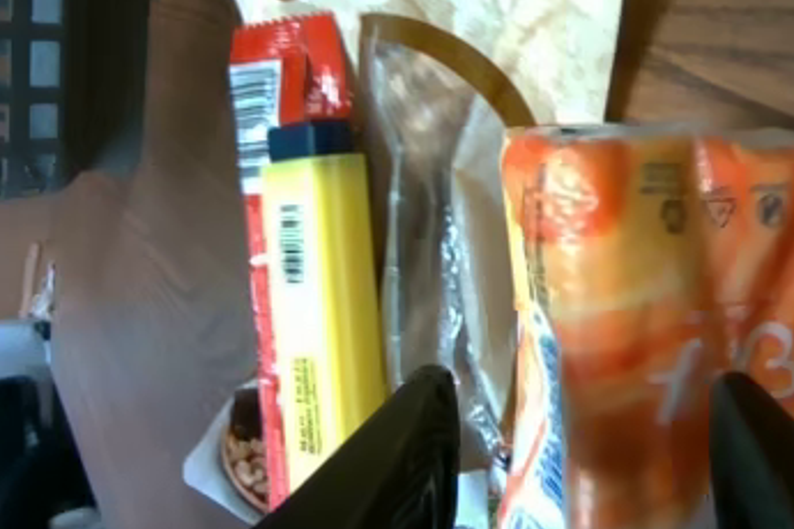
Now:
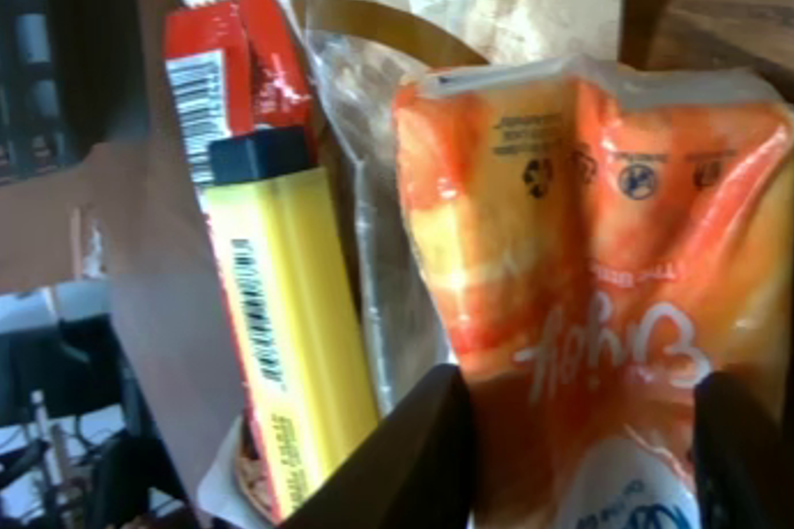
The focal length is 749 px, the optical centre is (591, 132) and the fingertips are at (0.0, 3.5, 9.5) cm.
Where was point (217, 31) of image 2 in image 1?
[279, 44]
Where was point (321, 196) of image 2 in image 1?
[360, 177]
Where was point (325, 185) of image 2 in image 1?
[364, 168]
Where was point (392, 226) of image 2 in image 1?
[417, 205]
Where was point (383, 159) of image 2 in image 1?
[417, 150]
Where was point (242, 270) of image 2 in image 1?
[287, 231]
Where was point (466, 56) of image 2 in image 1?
[493, 73]
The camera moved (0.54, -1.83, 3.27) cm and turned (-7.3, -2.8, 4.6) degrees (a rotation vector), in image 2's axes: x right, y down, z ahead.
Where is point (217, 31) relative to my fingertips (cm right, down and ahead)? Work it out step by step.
Match in image 1: (279, 44)
Lens distortion: small
Corrected for the turn = (279, 44) rotated by (7.3, 2.8, -4.6) degrees = (305, -28)
Shift in x = 305 - 217 = 88 px
Pixels from centre = 305 - 591 = -286 px
Depth = (focal length * move right - pixels from centre * move ahead) / shift = (749 * 0.54 - (-286) * 3.27) / 88 = (404.46 - (-935.22)) / 88 = 1339.68 / 88 = 15.2 cm
Right of the camera = (x - centre x) * depth / focal length = (217 - 591) * 15.2 / 749 = -7.6 cm
Down from the camera = (y - centre y) * depth / focal length = (31 - 132) * 15.2 / 749 = -2.0 cm
From the fingertips = (right, down, depth) - fingertips = (-7.6, -2.0, 15.2) - (0.0, 3.5, 9.5) = (-7.6, -5.5, 5.7) cm
Would the fingertips close on that exact spot? no
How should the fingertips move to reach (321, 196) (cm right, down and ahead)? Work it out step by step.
Match in image 1: (360, 177)
Lens distortion: small
Corrected for the turn = (360, 177) rotated by (7.3, 2.8, -4.6) degrees = (400, 98)
Shift in y = 98 - 196 = -98 px
Pixels from centre = 98 - 132 = -34 px
Depth = (focal length * move down - pixels from centre * move ahead) / shift = (749 * (-1.83) - (-34) * 3.27) / (-98) = (-1370.67 - (-111.18)) / (-98) = -1259.49 / (-98) = 12.9 cm
Right of the camera = (x - centre x) * depth / focal length = (321 - 591) * 12.9 / 749 = -4.7 cm
Down from the camera = (y - centre y) * depth / focal length = (196 - 132) * 12.9 / 749 = 1.1 cm
From the fingertips = (right, down, depth) - fingertips = (-4.7, 1.1, 12.9) - (0.0, 3.5, 9.5) = (-4.7, -2.4, 3.4) cm
Would the fingertips close on that exact spot? no
